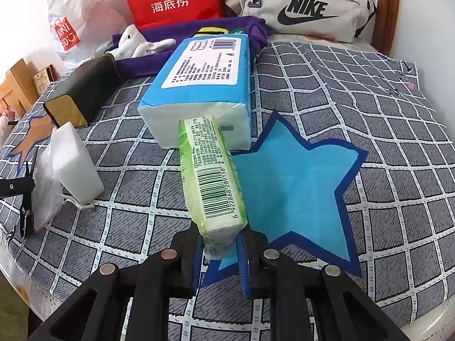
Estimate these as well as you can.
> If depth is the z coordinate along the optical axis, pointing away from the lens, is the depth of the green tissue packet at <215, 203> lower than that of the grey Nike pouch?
yes
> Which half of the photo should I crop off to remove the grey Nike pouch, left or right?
right
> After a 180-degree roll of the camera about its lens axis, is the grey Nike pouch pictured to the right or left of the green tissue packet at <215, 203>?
left
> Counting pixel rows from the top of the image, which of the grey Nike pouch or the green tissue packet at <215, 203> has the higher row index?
the green tissue packet
